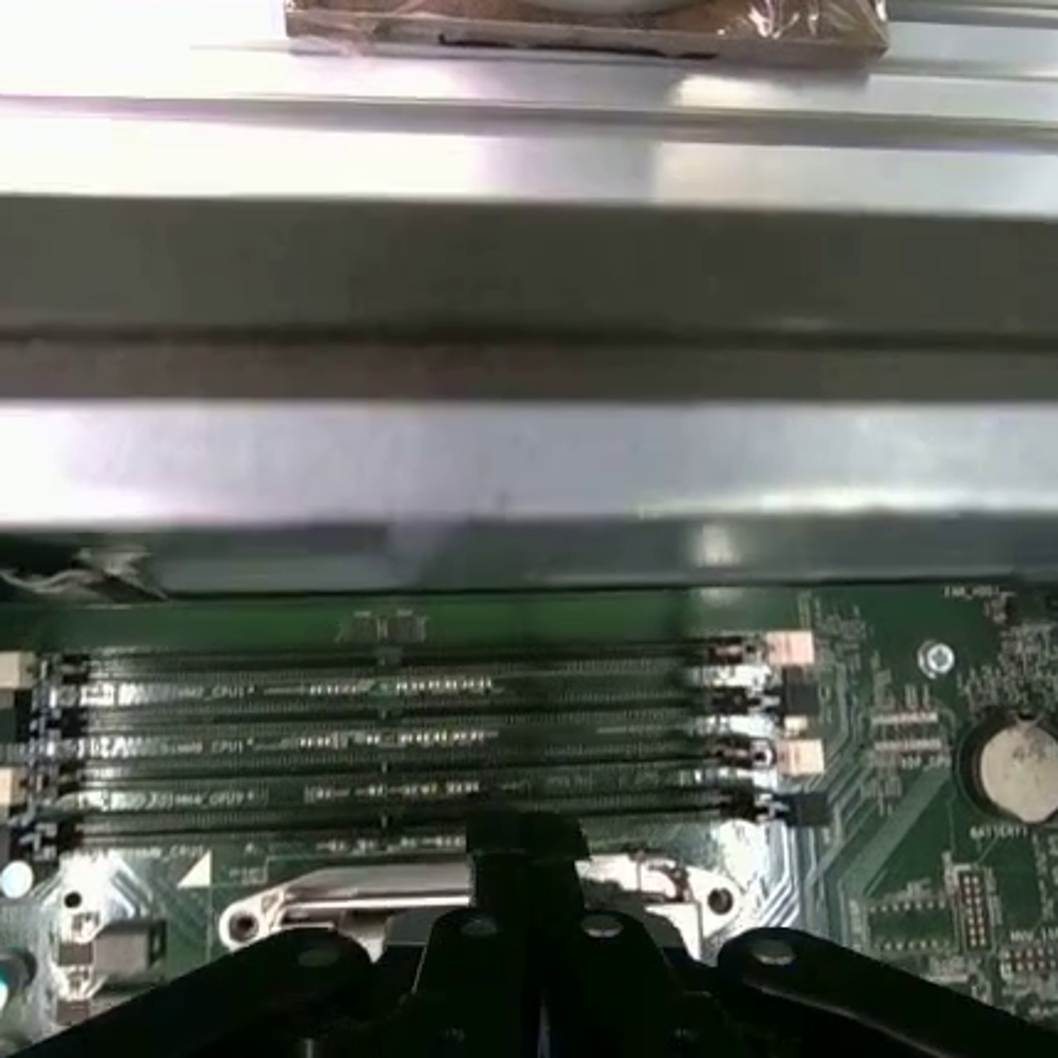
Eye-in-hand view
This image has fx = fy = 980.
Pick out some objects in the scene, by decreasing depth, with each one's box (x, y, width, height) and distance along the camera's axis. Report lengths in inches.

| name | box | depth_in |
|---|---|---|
| black memory slot | [67, 683, 665, 49] | 7.9 |
| black memory slot | [76, 725, 632, 59] | 7.8 |
| black memory slot | [54, 760, 669, 54] | 7.6 |
| black memory slot | [54, 639, 696, 44] | 7.6 |
| black memory slot | [69, 789, 686, 59] | 7.4 |

